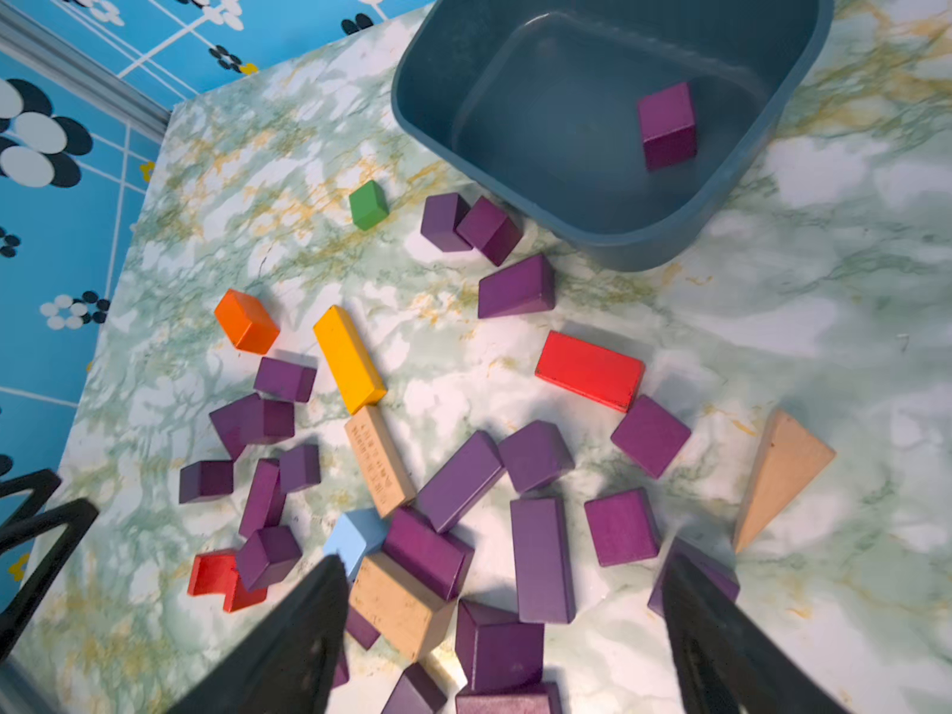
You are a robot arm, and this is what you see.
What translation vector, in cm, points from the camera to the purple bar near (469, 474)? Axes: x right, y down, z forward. (-1.5, 7.4, 25.3)
